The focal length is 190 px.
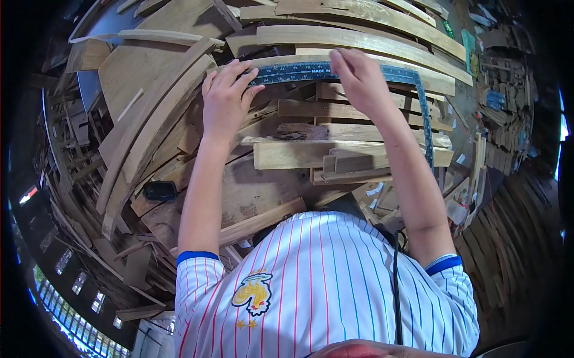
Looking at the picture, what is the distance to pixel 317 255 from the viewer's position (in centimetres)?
26.1

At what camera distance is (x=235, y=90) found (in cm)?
26.7

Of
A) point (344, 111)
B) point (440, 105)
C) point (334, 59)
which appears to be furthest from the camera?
point (440, 105)

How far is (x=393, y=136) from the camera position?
0.239 m

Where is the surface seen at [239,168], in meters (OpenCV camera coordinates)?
(-0.128, -0.032, 0.435)

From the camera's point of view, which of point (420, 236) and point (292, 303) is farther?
point (420, 236)

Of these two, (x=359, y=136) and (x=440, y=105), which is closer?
(x=359, y=136)

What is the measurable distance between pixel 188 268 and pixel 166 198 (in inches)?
10.08

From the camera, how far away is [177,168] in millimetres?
419

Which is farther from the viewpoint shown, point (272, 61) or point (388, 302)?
point (272, 61)

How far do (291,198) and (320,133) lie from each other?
0.639 ft

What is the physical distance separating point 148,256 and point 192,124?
1739 millimetres

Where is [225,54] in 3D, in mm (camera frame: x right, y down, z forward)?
(-157, -300, 335)

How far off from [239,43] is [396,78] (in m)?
0.362

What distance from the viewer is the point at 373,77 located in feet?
0.689

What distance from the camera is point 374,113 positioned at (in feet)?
0.775

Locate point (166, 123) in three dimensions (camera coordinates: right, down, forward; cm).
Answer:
(-28.3, -13.2, 33.0)

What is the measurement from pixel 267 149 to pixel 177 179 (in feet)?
0.912

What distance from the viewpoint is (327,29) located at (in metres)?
0.278

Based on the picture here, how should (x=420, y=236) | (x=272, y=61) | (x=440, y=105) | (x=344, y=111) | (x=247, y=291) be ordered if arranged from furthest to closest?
(x=440, y=105) > (x=344, y=111) > (x=272, y=61) > (x=420, y=236) > (x=247, y=291)

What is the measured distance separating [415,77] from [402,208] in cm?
33.2

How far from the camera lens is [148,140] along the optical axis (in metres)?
0.331

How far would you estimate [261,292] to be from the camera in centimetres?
20.1
